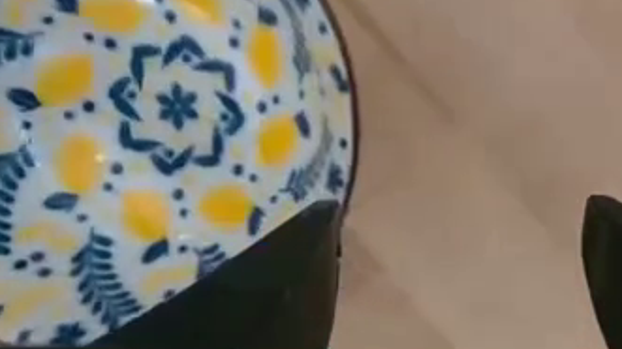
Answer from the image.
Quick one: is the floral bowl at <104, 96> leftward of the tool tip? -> yep
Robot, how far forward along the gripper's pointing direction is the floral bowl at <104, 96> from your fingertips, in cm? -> around 7.8 centimetres
